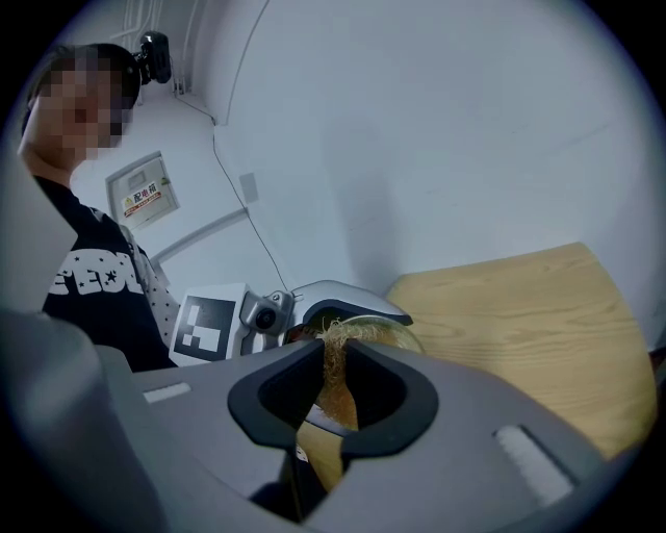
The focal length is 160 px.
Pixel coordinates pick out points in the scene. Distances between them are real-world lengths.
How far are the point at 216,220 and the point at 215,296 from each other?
1.023 m

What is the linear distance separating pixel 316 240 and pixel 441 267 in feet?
1.961

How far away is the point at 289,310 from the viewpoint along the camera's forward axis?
14.2 cm

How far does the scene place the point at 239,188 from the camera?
89.9 centimetres

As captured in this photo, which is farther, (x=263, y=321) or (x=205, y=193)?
(x=205, y=193)

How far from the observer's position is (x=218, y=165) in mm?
862

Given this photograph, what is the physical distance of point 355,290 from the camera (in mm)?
145

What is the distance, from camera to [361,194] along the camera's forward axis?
528 mm

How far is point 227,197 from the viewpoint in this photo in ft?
2.924

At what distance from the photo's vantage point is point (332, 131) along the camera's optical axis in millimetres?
453

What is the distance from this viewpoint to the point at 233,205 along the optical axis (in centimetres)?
91.1

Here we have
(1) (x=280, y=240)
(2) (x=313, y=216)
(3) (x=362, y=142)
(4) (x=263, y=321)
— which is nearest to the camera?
(4) (x=263, y=321)

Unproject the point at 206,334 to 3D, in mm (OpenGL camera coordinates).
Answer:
(-107, -61, -102)

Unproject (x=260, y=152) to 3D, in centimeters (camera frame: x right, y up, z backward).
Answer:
(-41.9, 61.5, -73.5)

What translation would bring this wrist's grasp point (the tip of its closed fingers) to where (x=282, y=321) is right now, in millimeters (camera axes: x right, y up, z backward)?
(-41, -2, -27)

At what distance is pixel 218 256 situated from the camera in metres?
0.859

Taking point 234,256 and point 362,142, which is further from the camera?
point 234,256

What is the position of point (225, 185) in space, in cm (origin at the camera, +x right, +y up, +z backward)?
(-75.1, 51.7, -88.7)

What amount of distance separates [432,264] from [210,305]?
0.586 metres

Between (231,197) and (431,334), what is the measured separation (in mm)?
1250

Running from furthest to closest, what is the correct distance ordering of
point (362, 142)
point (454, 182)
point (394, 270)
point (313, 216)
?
point (313, 216) > point (394, 270) > point (362, 142) > point (454, 182)

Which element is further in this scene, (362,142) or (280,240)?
(280,240)

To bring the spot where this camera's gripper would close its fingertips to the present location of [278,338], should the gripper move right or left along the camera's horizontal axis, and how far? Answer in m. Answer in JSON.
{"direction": "left", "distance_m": 0.044}

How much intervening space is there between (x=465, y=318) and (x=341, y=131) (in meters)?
0.635

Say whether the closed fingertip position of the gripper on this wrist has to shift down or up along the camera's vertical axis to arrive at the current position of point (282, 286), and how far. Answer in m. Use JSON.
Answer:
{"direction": "down", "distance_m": 0.127}

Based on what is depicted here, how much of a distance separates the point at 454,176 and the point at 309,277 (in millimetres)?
959

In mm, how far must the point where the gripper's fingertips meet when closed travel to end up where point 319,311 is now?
38
